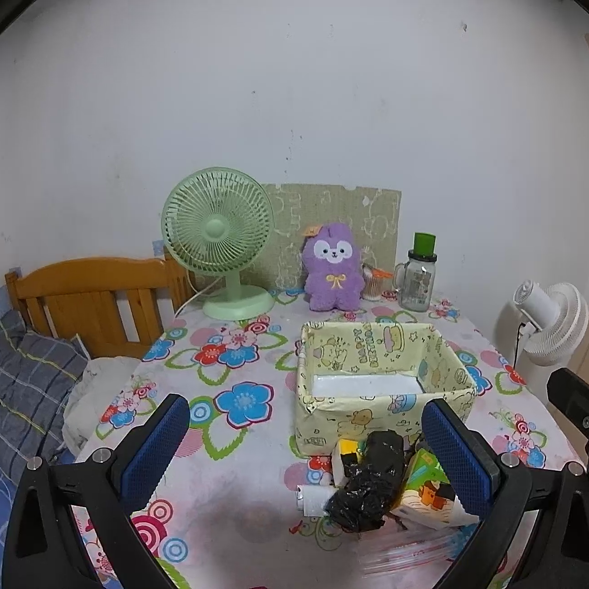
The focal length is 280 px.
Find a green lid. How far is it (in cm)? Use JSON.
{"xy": [424, 244], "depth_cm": 57.9}
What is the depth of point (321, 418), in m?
0.25
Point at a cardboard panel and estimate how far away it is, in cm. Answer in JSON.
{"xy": [347, 217], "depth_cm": 68.4}
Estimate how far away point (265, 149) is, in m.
0.60
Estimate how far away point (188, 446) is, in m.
0.30
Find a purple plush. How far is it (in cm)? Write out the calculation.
Location: (332, 267)
Endpoints: (305, 271), (362, 265)
Apparent span = sqrt((362 - 305)**2 + (271 - 265)**2) = 57 px
Real span ~ 13.8 cm
Depth = focal length * real span / apparent span = 280 * 13.8 / 57 = 67.8 cm
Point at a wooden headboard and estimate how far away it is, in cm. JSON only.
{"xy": [88, 299], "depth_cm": 72.0}
